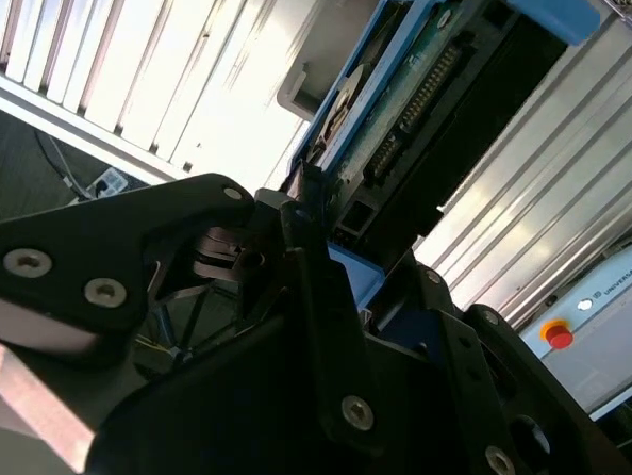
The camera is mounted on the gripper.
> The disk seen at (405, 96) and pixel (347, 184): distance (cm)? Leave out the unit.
3.2
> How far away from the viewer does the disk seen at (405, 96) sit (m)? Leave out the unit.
0.118
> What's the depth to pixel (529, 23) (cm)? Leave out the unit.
10.1
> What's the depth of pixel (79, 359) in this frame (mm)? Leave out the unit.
67
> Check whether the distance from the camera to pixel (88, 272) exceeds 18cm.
No.
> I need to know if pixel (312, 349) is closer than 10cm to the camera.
Yes.
